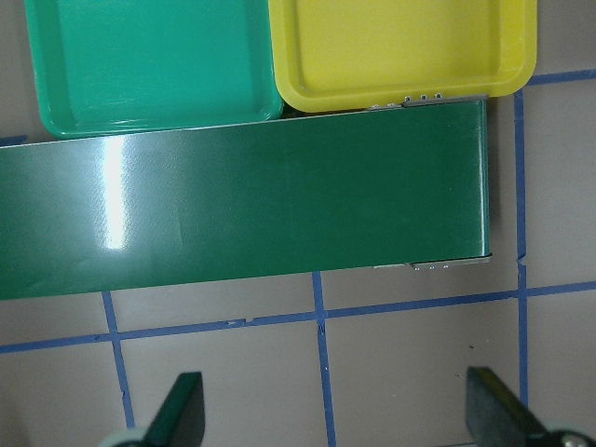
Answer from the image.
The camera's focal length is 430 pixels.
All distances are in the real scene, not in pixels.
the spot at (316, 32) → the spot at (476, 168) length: 0.217 m.
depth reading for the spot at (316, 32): 0.457 m.
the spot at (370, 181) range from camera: 0.417 m.
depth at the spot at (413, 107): 0.407 m.
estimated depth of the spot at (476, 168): 0.416 m.
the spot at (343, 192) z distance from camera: 0.418 m.
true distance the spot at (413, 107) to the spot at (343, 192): 0.102 m.
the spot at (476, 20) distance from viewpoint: 0.457 m.
